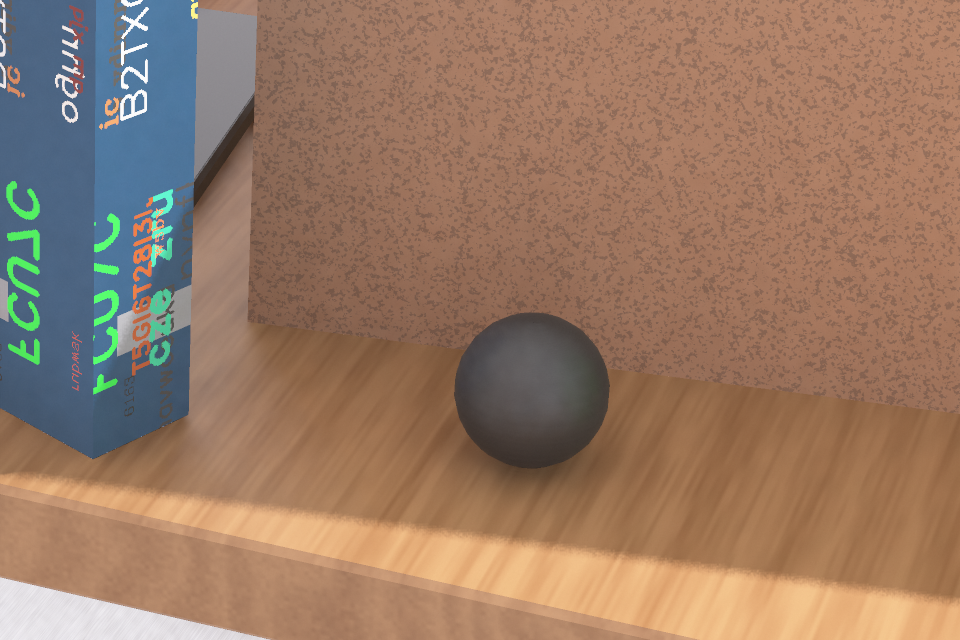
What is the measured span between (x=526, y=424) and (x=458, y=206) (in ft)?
0.290

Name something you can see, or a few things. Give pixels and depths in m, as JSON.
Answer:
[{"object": "ball", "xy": [532, 390], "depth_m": 0.878}]

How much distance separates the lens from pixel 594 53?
2.994 feet

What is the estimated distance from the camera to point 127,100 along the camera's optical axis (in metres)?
0.851

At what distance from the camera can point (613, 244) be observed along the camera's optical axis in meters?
0.939

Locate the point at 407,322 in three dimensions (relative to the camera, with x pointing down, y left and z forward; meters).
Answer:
(0.001, 0.021, 0.961)

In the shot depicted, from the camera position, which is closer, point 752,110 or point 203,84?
point 752,110

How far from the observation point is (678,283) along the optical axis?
37.06 inches

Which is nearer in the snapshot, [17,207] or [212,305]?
[17,207]

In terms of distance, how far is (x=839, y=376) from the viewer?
0.947 meters

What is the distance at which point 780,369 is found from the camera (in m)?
0.949

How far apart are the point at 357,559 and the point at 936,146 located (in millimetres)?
201

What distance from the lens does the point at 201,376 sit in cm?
93.8

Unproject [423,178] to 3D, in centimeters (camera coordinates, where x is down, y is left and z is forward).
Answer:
(-4.1, 1.6, 93.9)

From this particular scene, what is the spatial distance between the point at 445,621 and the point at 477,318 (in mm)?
131

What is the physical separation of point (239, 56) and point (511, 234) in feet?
0.693

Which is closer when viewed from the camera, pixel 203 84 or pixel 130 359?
pixel 130 359

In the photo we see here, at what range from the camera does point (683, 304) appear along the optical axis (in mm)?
944
